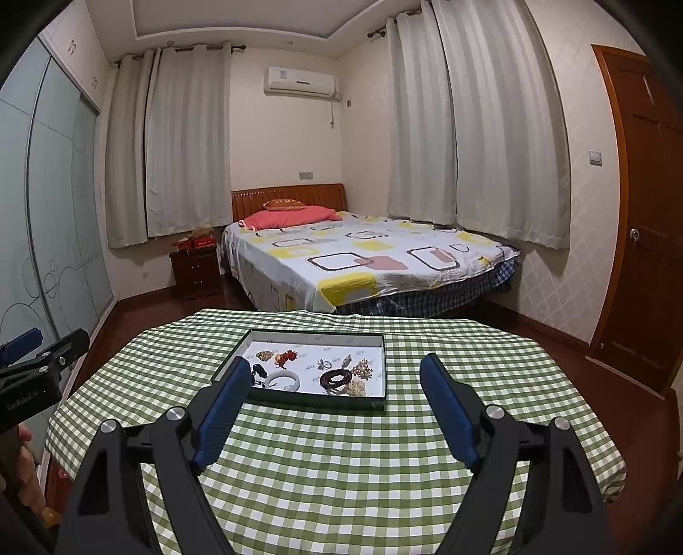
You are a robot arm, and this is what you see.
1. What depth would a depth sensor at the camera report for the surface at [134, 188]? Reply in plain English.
It's 1.83 m away.
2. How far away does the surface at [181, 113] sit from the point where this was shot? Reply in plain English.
1.80 m, roughly.
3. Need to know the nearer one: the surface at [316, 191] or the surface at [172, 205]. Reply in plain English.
The surface at [172, 205] is closer to the camera.
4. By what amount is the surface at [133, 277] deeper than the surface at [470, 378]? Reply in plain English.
by 1.69 m
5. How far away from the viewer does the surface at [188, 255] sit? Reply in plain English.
Roughly 2.10 m.
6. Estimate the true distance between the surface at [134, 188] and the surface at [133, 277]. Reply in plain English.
It comes to 0.92 m.
